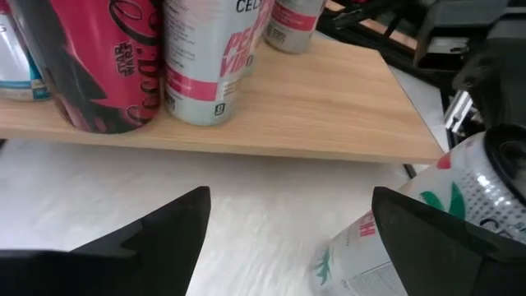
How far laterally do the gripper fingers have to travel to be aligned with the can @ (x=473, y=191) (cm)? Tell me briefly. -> Approximately 6.7 centimetres to the right.
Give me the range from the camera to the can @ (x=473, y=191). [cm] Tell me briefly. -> Roughly 9.8 centimetres.
